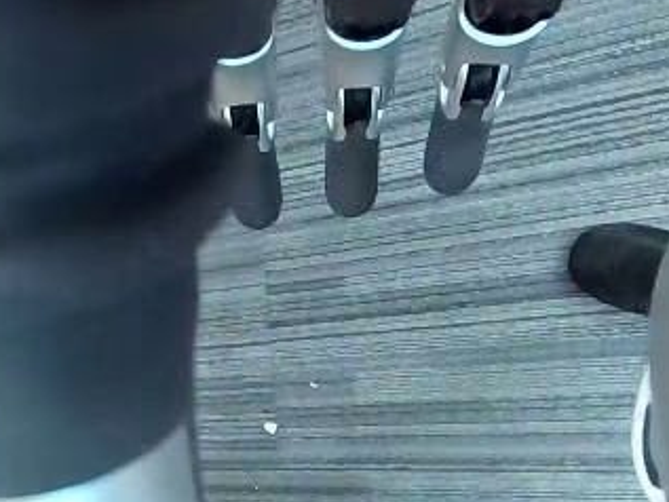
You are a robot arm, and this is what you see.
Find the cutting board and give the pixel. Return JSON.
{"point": null}
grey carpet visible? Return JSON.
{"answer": true}
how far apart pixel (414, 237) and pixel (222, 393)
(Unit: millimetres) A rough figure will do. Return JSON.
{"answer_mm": 262}
